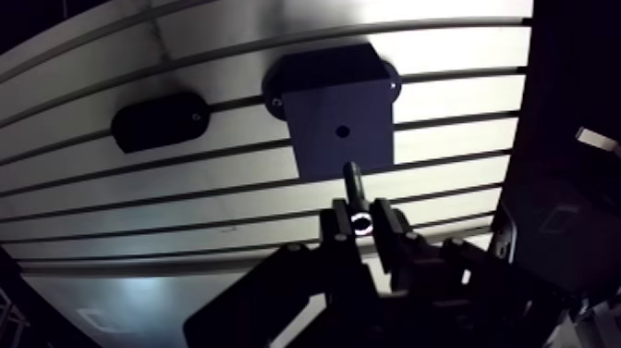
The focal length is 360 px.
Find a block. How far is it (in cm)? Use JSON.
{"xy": [324, 100], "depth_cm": 23.2}
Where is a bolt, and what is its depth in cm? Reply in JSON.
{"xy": [353, 182], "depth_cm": 19.2}
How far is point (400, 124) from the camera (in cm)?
33.2
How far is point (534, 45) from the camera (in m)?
1.17
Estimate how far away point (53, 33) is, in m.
0.25
